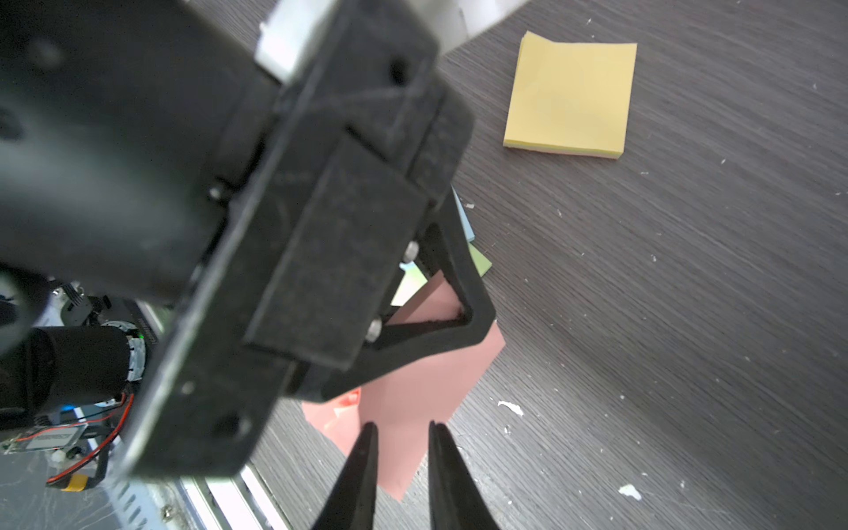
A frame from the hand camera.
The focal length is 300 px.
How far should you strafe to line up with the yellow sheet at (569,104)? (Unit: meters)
Right: 0.109 meters.

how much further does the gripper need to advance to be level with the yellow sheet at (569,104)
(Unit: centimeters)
16.7 centimeters.

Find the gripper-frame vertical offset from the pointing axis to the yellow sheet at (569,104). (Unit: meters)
Up: 0.091 meters.

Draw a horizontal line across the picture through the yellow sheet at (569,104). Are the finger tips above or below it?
Below.

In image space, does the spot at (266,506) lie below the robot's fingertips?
Yes.

